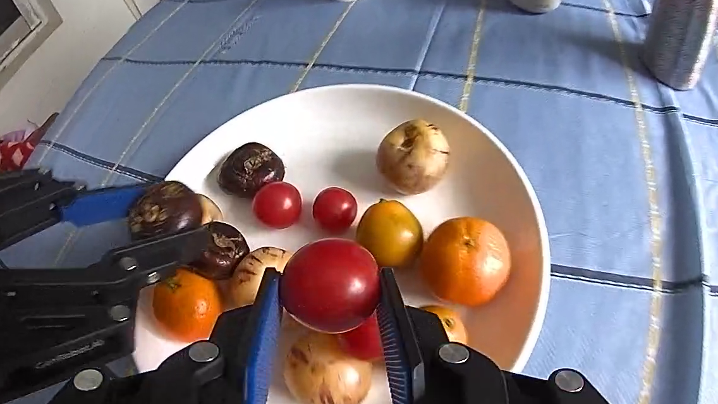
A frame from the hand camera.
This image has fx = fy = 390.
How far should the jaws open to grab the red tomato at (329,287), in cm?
3.0
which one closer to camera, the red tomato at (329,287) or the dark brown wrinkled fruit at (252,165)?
red tomato
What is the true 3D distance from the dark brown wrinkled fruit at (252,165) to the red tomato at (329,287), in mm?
170
